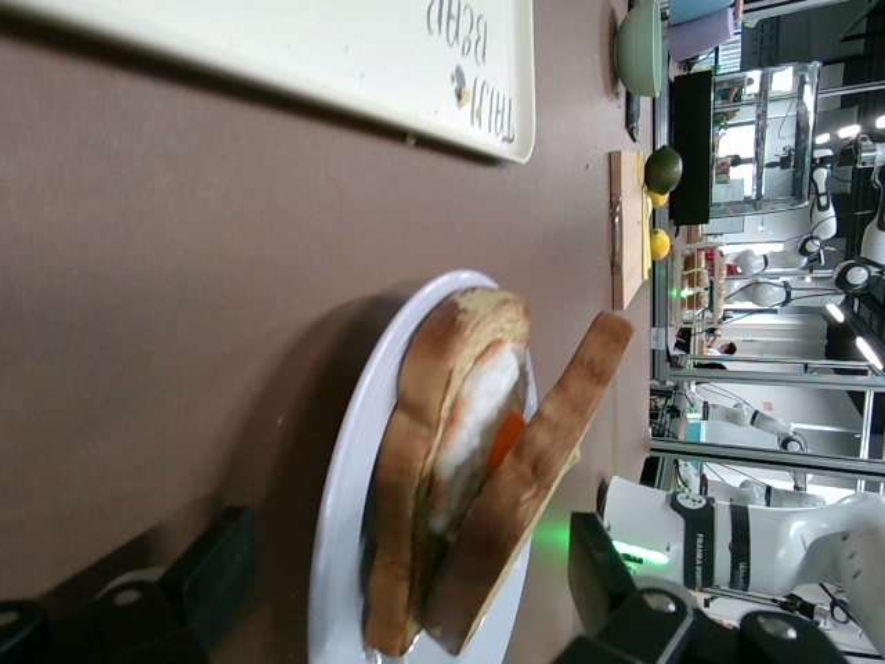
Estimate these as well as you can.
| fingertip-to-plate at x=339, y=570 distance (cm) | 2.5 |
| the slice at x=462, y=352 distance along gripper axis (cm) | 3.9 |
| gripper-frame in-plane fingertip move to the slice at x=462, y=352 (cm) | 1.6 to the right, then 5.4 up |
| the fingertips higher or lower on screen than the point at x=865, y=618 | higher |
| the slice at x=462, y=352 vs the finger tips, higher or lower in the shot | higher |
